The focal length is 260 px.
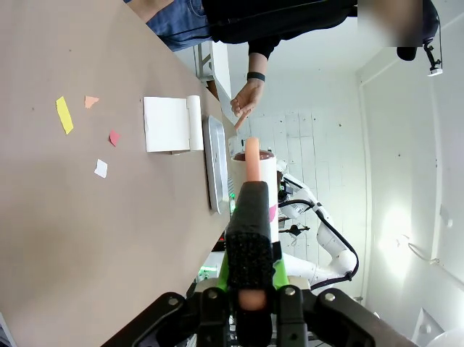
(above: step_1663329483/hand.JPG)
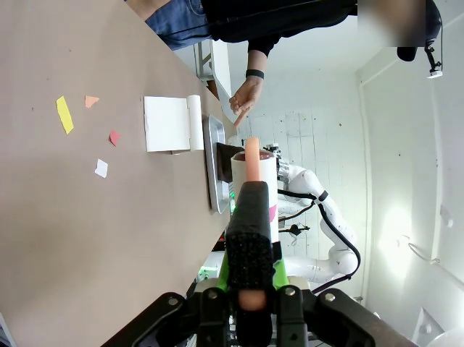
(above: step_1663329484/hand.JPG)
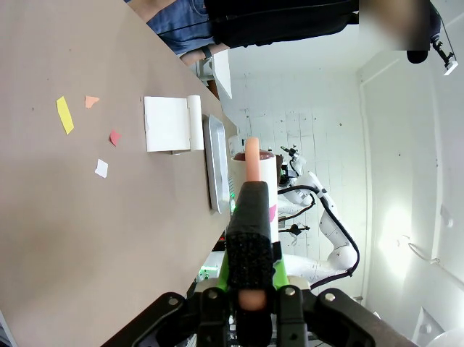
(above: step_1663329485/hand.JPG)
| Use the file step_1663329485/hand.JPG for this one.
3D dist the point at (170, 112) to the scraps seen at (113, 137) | 14.9 centimetres |
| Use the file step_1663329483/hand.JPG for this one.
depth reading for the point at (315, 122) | 379.4 centimetres |
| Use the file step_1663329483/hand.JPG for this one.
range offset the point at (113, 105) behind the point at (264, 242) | 24.1 centimetres |
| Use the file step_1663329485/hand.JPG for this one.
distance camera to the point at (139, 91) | 42.8 centimetres |
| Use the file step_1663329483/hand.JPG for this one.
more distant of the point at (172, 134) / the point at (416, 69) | the point at (416, 69) |
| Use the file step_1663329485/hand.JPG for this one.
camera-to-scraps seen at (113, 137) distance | 34.7 centimetres |
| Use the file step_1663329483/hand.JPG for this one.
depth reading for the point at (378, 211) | 325.8 centimetres |
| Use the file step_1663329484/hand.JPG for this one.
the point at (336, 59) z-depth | 323.5 centimetres |
